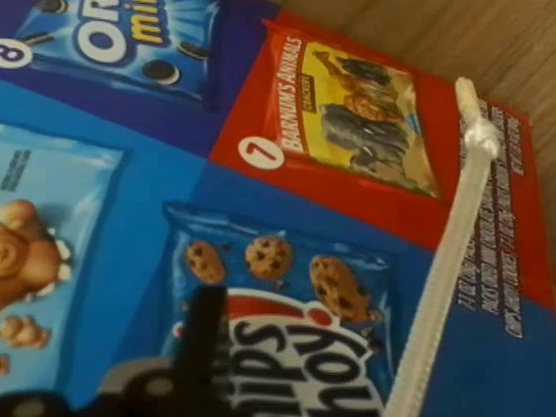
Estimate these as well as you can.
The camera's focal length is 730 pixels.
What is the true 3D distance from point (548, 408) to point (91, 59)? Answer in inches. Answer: 6.6 inches.
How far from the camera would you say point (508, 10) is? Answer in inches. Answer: 11.2 inches.
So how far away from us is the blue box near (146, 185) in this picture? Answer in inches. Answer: 7.7 inches.
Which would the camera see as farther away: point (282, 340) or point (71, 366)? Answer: Point (282, 340).
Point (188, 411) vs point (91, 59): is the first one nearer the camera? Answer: Yes.
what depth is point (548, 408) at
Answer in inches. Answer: 7.8 inches.
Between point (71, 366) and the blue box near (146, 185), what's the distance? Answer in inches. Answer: 2.3 inches.
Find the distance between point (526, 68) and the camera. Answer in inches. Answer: 11.7 inches.
